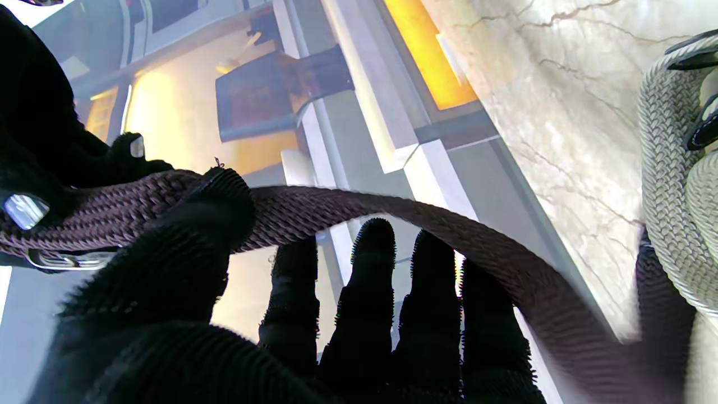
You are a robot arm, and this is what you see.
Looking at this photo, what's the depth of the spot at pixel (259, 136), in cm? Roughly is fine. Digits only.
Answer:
53
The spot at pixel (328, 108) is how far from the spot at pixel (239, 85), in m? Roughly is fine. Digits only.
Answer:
0.20
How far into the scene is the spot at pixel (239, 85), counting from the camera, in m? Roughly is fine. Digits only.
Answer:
0.58
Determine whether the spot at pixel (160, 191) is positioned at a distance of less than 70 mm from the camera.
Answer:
nope
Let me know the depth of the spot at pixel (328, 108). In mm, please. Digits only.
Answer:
525
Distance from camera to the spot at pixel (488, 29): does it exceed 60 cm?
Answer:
nope
